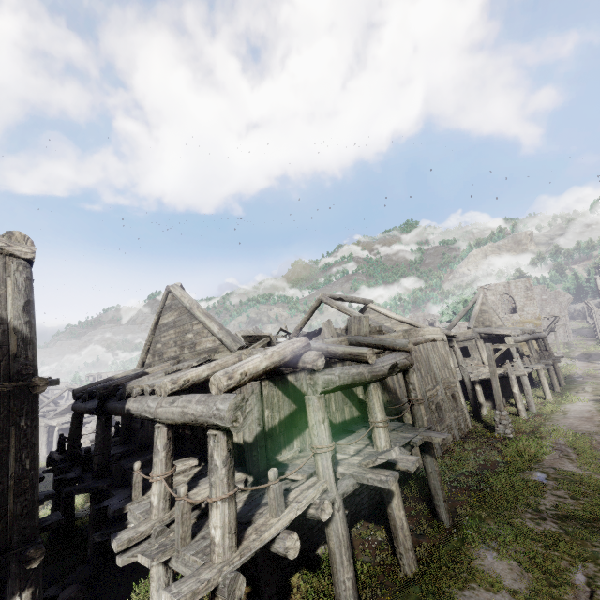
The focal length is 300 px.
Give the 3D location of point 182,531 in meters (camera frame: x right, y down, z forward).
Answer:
(-2.04, 4.00, 5.20)

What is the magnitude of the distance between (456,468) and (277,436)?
8.45 meters

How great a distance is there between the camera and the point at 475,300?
1058 inches

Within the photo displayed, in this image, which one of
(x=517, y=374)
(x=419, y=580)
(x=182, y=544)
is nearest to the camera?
(x=182, y=544)

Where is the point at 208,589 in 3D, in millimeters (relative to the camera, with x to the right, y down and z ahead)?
(-1224, 3871, 4016)

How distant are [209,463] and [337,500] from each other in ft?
9.12

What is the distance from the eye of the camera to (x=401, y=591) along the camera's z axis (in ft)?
21.5

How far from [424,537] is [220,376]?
25.3 feet

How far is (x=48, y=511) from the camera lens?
19125mm

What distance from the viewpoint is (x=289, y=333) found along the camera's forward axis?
12.0 m

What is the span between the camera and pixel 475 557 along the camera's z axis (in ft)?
23.5

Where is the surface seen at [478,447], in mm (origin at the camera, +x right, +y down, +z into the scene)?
(8572, 7087, 14398)

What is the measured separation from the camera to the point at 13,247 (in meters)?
5.82

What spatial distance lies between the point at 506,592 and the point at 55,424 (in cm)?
4275

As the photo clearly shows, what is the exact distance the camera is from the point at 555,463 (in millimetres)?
11609

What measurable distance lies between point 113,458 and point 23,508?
3157mm

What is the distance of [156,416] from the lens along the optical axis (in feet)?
21.4

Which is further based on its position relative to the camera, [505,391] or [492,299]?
[492,299]

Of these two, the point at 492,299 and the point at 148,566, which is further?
the point at 492,299

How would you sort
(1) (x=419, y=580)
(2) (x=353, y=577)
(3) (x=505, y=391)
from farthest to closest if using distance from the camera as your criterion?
(3) (x=505, y=391) → (1) (x=419, y=580) → (2) (x=353, y=577)

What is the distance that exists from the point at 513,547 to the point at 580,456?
304 inches

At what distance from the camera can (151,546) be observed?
543 centimetres

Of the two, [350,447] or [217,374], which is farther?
[350,447]
